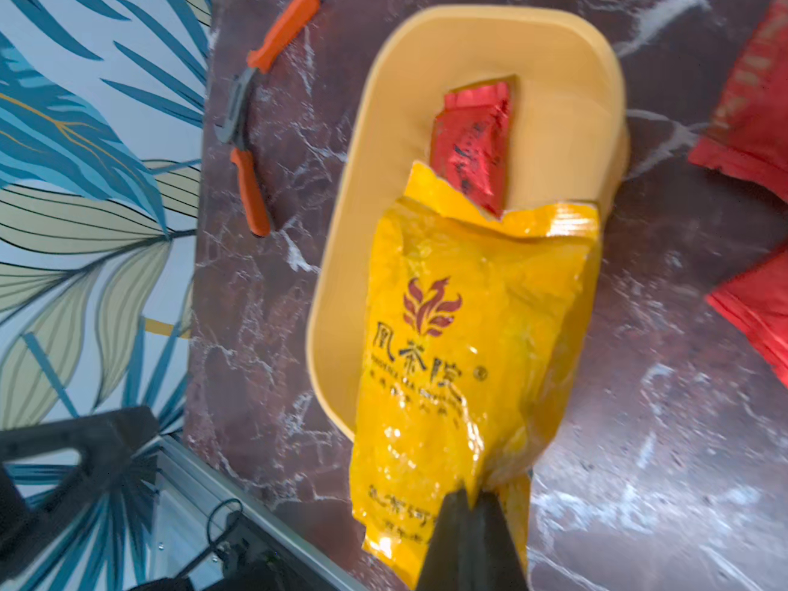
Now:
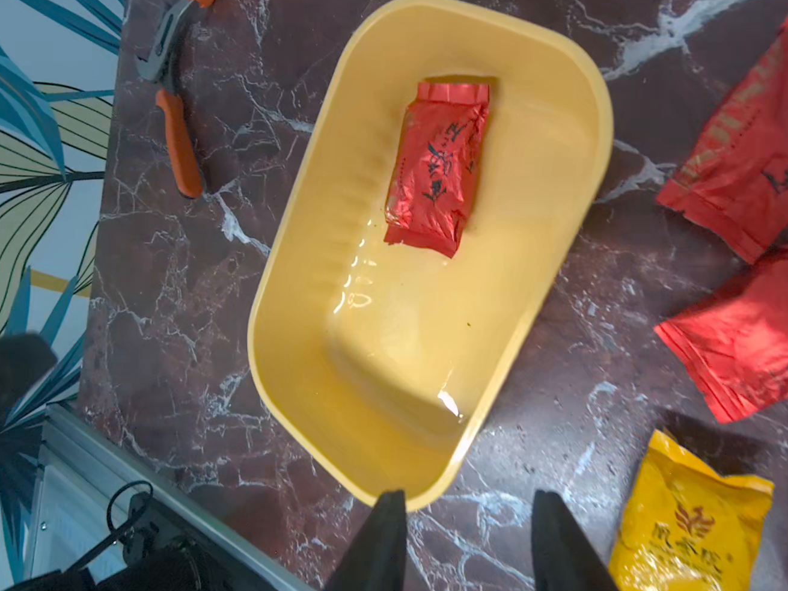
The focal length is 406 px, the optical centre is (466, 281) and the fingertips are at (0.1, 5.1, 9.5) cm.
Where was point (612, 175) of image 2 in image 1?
[640, 144]
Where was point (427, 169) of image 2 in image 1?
[455, 169]
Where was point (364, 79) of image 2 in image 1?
[392, 98]
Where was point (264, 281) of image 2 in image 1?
[317, 298]
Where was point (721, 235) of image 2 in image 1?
[767, 185]
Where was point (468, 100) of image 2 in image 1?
[489, 99]
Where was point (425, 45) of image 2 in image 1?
[445, 58]
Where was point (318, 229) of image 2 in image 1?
[361, 244]
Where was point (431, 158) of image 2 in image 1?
[457, 158]
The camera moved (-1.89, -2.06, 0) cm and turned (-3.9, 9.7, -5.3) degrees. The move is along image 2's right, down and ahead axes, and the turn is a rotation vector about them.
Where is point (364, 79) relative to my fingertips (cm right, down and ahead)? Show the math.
Match in image 1: (392, 98)
Lens distortion: small
Without the rotation = (392, 98) rotated by (3.9, -9.7, 5.3) degrees = (334, 45)
Shift in y = 45 − 79 = -34 px
Pixels from centre = 45 − 281 = -236 px
Depth = (focal length × move down − pixels from centre × move ahead) ÷ shift = (406 × (-2.06) − (-236) × 0) ÷ (-34) = (-836.36 − 0) ÷ (-34) = -836.36 ÷ (-34) = 24.6 cm
Right of the camera ≈ -6.2 cm
Down from the camera ≈ -11.4 cm
From the fingertips = (right, down, depth) − fingertips = (-6.2, -11.4, 24.6) − (0.1, 5.1, 9.5) = (-6.3, -16.5, 15.1) cm
Would closing now pinch that exact spot? no
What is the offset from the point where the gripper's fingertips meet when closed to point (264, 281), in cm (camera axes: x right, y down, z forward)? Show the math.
Match in image 1: (317, 298)
Lens distortion: small
Without the rotation = (317, 298) rotated by (3.9, -9.7, 5.3) degrees = (233, 252)
Shift in x = 233 − 264 = -31 px
Pixels from centre = 233 − 466 = -233 px
Depth = (focal length × move right − pixels from centre × move ahead) ÷ shift = (406 × (-1.89) − (-233) × 0) ÷ (-31) = (-767.34 − 0) ÷ (-31) = -767.34 ÷ (-31) = 24.8 cm
Right of the camera = (x − centre x) × depth ÷ focal length = (264 − 466) × 24.8 ÷ 406 = -12.3 cm
Down from the camera = (y − centre y) × depth ÷ focal length = (281 − 281) × 24.8 ÷ 406 = 0.0 cm
From the fingertips = (right, down, depth) − fingertips = (-12.3, 0.0, 24.8) − (0.1, 5.1, 9.5) = (-12.4, -5.1, 15.3) cm
Would closing now pinch that exact spot? no
